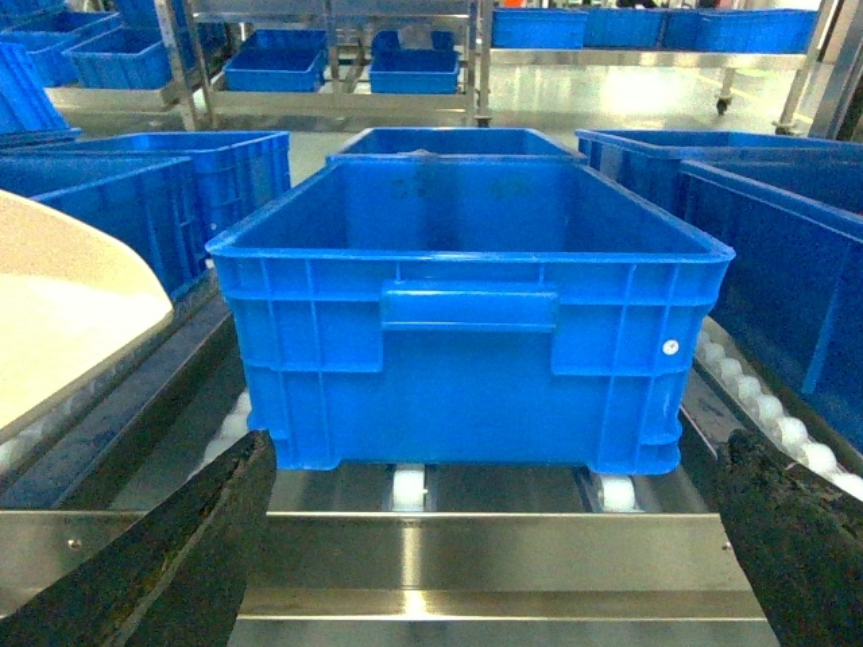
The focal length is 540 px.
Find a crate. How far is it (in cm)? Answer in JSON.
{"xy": [467, 325], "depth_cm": 31.7}
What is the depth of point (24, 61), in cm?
102.5
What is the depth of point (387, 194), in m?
0.71
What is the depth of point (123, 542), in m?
0.07
